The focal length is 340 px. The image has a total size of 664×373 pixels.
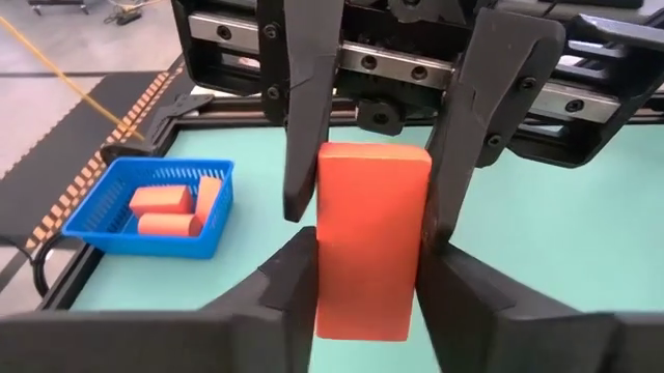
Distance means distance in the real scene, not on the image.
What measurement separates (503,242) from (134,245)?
1.303ft

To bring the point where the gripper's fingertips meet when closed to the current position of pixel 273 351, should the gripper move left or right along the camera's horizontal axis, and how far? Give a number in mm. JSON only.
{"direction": "left", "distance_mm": 20}

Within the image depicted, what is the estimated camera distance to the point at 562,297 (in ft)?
1.05

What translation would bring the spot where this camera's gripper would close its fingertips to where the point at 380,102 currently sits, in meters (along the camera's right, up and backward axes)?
(0.010, 0.058, -0.039)

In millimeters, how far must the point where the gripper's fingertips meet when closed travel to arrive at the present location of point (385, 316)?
24

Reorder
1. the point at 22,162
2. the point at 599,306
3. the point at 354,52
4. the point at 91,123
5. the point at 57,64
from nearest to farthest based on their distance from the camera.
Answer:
the point at 354,52
the point at 599,306
the point at 22,162
the point at 91,123
the point at 57,64

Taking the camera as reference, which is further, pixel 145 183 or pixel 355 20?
pixel 145 183

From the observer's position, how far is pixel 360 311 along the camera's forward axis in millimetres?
110

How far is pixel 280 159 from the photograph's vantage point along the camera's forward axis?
0.47 meters

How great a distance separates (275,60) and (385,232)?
0.08 m

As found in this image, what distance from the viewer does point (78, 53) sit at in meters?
2.85

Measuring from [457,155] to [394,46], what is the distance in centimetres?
6.1

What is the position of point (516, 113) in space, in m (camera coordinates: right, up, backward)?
(0.067, 0.028, -0.124)

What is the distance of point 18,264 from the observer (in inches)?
55.98

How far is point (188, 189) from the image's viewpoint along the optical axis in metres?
0.41

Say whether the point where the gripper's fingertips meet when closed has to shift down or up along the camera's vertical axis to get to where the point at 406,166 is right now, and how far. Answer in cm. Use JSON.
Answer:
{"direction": "up", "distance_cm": 2.6}

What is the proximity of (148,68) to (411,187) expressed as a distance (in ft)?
9.93

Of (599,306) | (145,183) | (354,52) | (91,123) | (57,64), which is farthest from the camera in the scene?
(57,64)

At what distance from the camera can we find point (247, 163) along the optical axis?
1.547ft

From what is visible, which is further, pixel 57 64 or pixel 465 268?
pixel 57 64

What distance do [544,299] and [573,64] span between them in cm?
11.0

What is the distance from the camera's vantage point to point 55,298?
0.33 meters

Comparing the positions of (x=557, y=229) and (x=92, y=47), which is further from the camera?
(x=92, y=47)

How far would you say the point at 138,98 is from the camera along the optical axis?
7.517ft

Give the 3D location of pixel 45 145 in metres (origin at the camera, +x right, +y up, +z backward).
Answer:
(-1.733, 0.264, -1.986)

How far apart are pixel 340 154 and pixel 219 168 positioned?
0.33m

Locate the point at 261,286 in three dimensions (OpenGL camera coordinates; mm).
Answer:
(-15, -20, -68)
